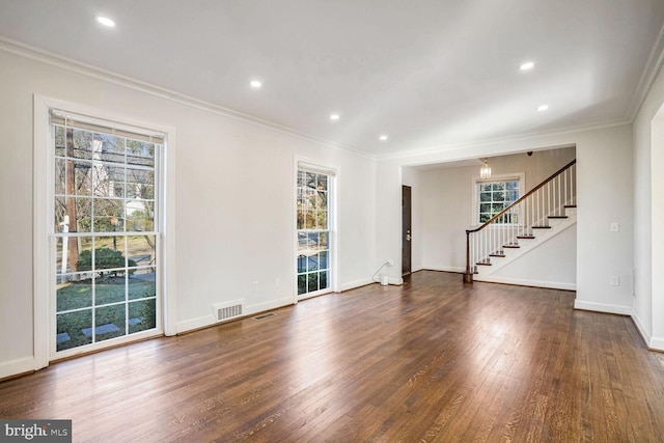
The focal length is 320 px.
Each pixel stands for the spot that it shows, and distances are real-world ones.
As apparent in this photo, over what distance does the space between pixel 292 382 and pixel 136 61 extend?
3.06m

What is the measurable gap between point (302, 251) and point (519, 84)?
3.66 m

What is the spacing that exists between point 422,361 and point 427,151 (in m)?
4.19

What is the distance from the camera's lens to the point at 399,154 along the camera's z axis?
6371 millimetres

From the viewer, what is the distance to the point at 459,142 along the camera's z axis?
5.51 meters

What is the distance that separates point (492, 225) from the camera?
730 centimetres

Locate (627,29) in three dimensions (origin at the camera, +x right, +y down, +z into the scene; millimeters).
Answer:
(2151, -1399, 2309)

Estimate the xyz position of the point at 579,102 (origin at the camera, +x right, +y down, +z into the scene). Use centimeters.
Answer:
(289, -140, 371)

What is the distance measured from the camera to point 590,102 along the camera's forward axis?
3701 millimetres

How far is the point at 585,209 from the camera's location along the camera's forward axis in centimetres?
453

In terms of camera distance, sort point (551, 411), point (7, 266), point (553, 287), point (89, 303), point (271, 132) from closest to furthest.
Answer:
point (551, 411) → point (7, 266) → point (89, 303) → point (271, 132) → point (553, 287)

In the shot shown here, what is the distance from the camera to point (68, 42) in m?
2.52

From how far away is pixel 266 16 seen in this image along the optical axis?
2197 mm

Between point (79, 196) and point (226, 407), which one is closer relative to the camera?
point (226, 407)

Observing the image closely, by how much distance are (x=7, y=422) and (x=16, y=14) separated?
271 centimetres

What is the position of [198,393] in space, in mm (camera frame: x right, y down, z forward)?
(-989, 1277, 2350)

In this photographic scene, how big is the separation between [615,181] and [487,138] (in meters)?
1.80

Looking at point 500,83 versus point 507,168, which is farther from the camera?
point 507,168

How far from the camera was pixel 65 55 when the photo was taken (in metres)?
2.72

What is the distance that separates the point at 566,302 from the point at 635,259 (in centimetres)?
128

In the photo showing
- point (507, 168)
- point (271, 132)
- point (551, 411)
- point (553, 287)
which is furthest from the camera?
point (507, 168)

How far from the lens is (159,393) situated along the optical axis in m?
2.35

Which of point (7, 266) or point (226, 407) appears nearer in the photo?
point (226, 407)
